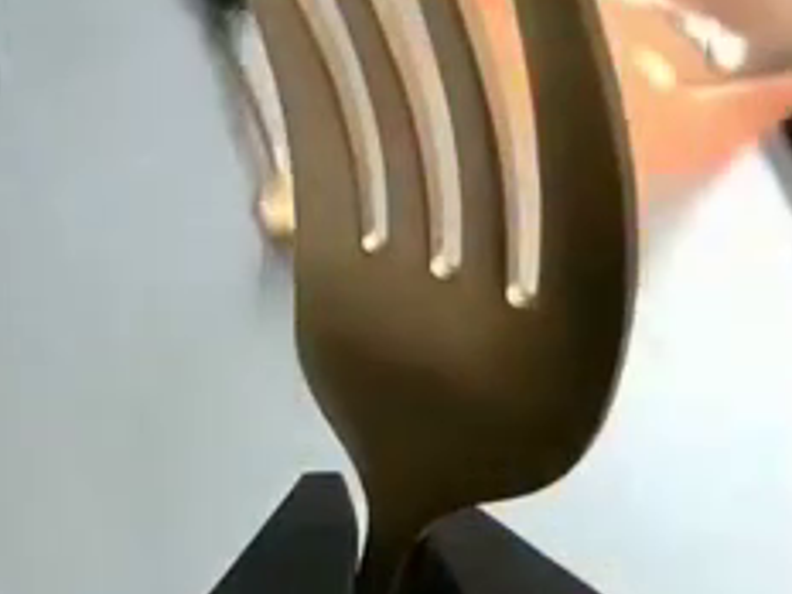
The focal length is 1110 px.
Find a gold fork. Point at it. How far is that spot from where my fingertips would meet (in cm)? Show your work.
Where the fingertips would meet: pixel (394, 528), depth ~ 10.9 cm
Gold fork: pixel (465, 237), depth ~ 9.1 cm
Forward = object depth - fingertip depth = 9.1 - 10.9 = -1.8 cm
Right of the fingertips ~ 0.4 cm
Down from the fingertips ~ -2.7 cm
Straight-line distance = sqrt(forward**2 + right**2 + down**2) = sqrt((-1.8)**2 + 0.4**2 + (-2.7)**2) = 3.3 cm
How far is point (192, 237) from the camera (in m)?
0.396
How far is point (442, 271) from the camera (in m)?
0.093
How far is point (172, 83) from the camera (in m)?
0.432
